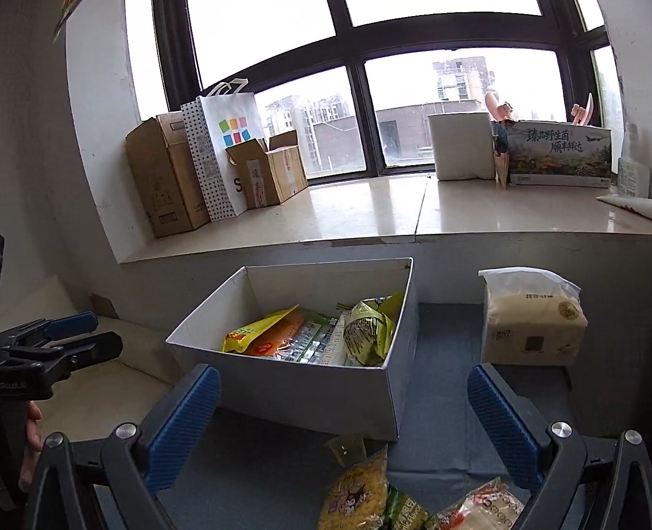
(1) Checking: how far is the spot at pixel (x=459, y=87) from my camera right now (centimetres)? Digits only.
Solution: 75.6
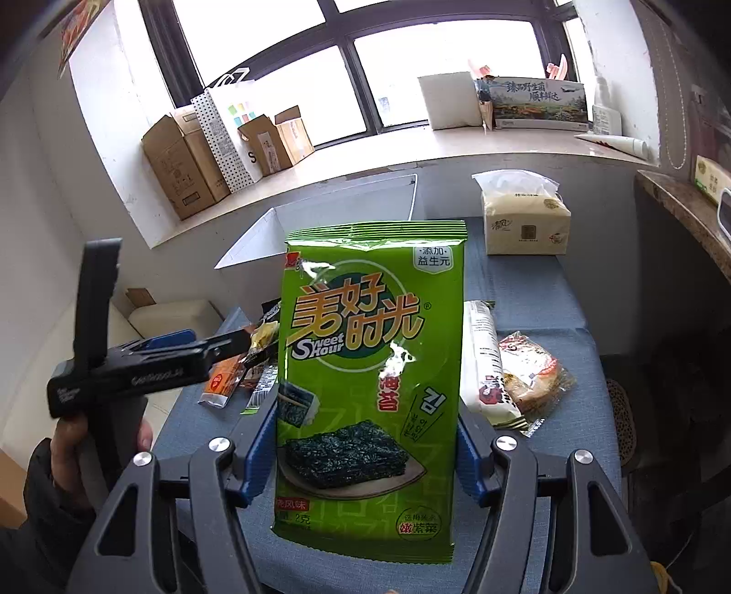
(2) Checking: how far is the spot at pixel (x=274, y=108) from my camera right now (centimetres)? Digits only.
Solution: 87.2
